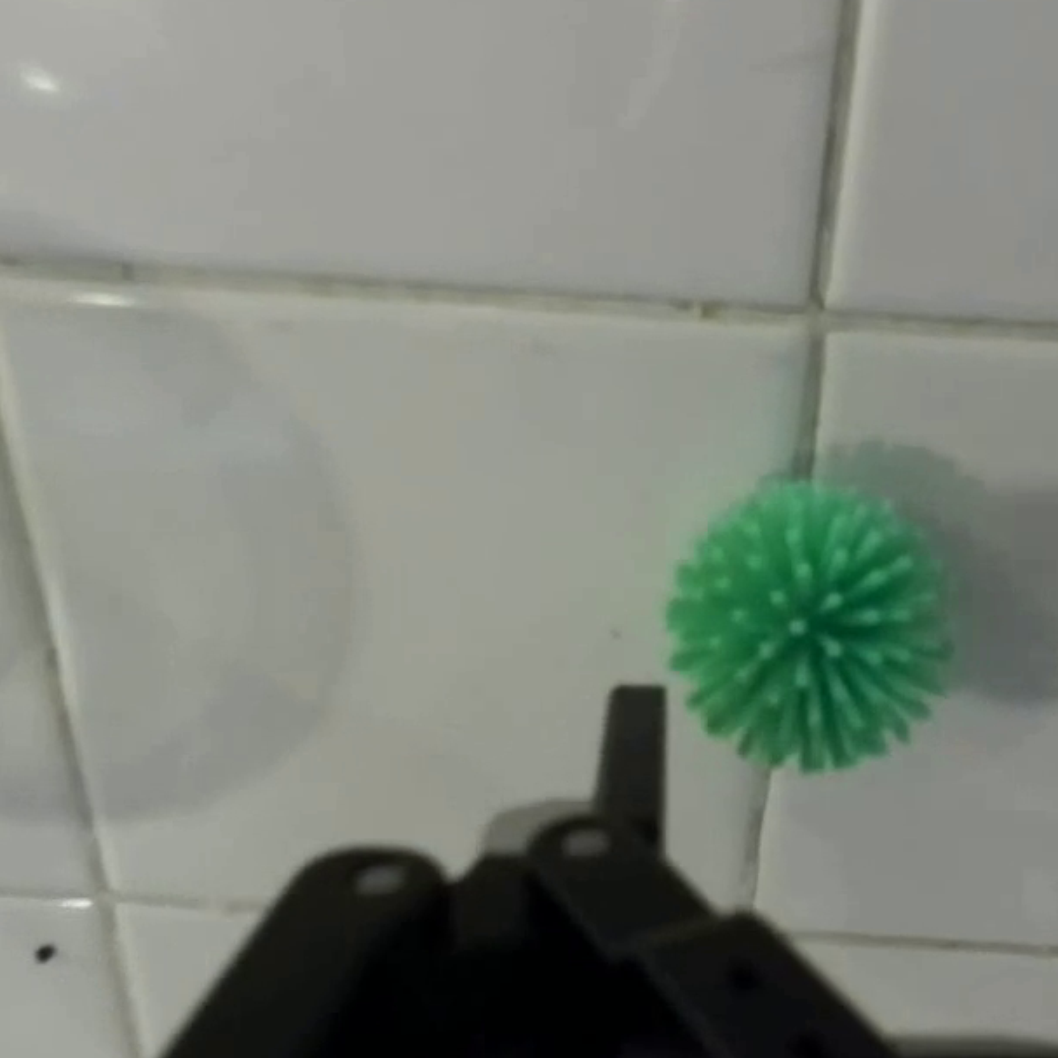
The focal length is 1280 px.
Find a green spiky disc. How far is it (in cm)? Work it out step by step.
Location: (807, 595)
Edge pixels: (794, 482), (821, 770)
Apparent span = sqrt((821 - 794)^2 + (770 - 482)^2) = 289 px
Real span: about 4.0 cm
Distance = focal length * real span / apparent span = 1280 * 4.0 / 289 = 17.7 cm
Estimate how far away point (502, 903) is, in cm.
12.0
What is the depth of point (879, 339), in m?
0.171
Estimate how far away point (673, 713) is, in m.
0.202
